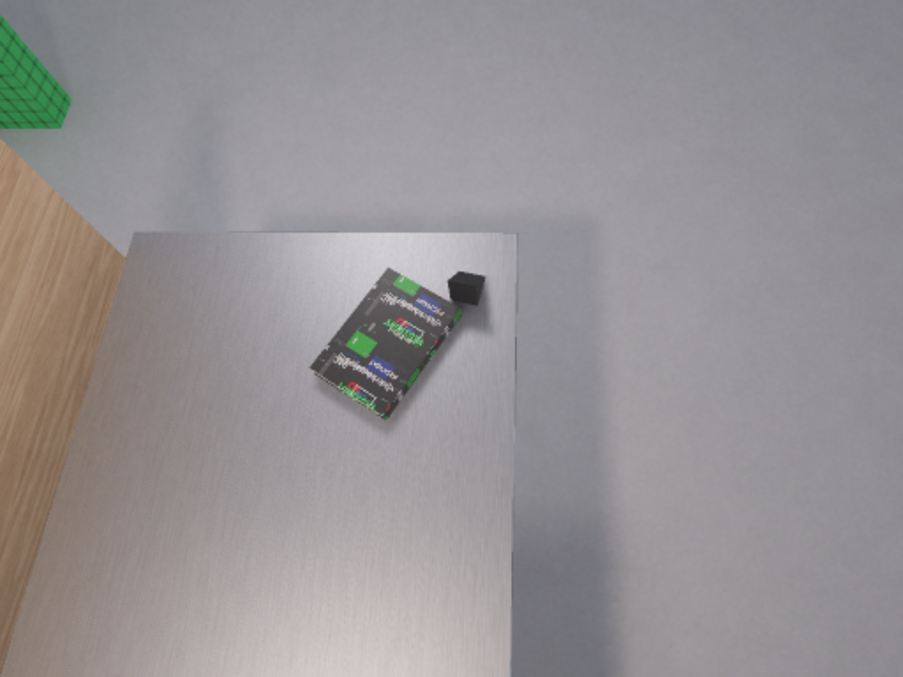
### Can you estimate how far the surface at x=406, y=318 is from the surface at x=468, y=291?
approx. 9 cm

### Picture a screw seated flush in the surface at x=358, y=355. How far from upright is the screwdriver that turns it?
approx. 0°

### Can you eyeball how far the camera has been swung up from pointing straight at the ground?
approx. 24°

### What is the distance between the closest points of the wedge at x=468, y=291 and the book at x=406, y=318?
approx. 1 cm

